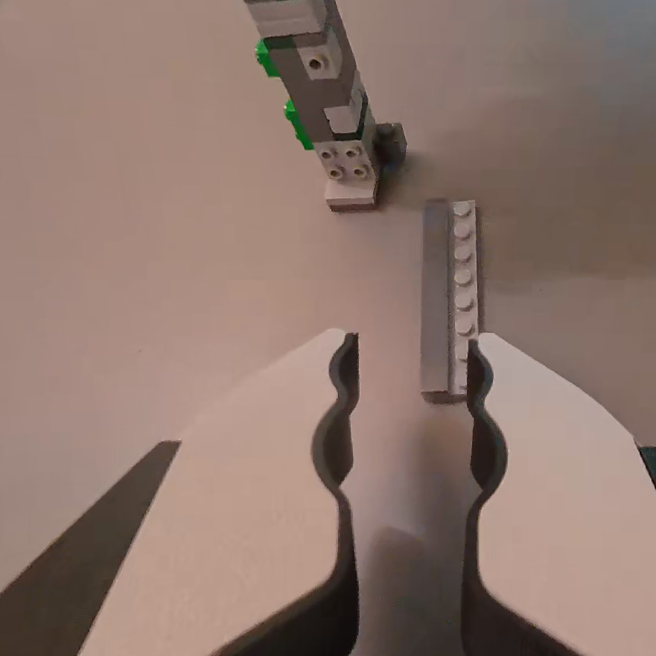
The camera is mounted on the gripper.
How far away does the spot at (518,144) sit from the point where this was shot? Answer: 19.5 cm
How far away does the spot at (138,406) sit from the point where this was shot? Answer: 19.7 cm
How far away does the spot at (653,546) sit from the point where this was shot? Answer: 6.9 cm
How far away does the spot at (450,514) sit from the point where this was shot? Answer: 14.9 cm
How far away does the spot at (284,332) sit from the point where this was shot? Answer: 19.2 cm
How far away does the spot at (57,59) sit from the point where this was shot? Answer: 29.3 cm
